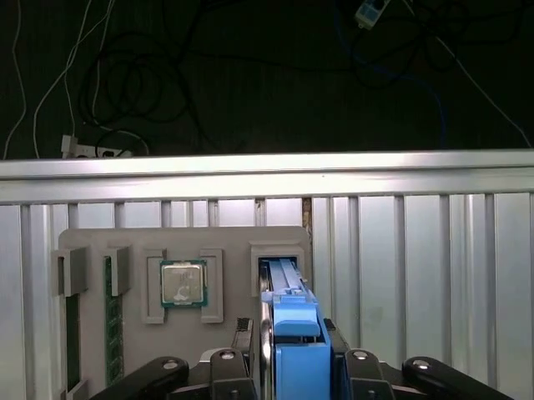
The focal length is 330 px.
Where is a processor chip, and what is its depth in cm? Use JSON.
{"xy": [182, 277], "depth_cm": 25.9}
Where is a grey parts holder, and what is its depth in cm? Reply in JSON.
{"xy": [156, 331], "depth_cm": 27.1}
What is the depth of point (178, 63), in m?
1.105
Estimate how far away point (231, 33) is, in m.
1.104
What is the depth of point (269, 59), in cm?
110.8
